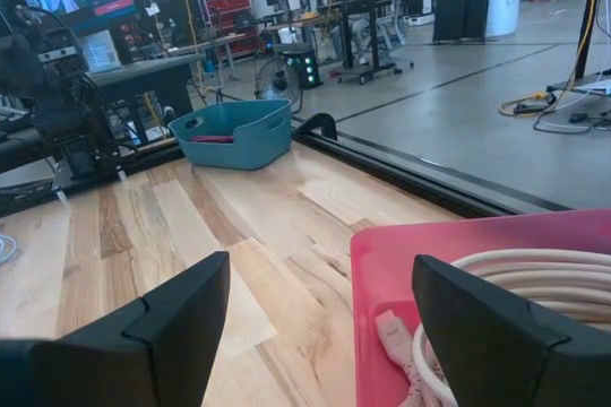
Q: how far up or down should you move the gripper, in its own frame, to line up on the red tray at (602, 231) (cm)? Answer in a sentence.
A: Move 4.6 cm down.
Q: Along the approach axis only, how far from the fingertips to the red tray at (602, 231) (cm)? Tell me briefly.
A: 12.5 cm more.
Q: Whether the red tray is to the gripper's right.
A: yes
